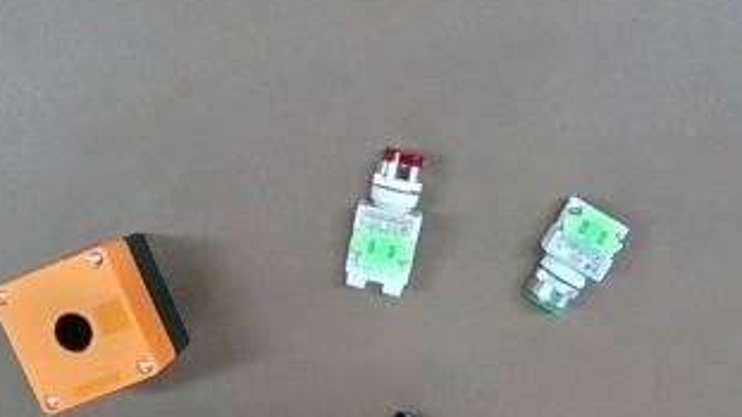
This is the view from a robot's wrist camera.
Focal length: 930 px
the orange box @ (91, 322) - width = 8.8 cm
